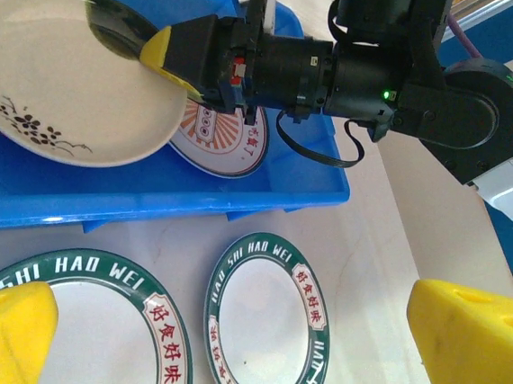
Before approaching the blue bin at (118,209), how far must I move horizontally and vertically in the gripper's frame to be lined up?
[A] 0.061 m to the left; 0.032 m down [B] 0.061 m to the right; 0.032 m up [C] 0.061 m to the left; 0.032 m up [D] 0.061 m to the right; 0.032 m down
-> [A]
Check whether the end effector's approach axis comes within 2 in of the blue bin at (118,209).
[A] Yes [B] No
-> [B]
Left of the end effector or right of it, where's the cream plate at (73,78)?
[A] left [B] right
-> [A]
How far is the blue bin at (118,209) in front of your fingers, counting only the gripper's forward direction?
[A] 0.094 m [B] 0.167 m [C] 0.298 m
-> [A]
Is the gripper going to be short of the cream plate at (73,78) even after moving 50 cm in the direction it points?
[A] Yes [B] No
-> [B]
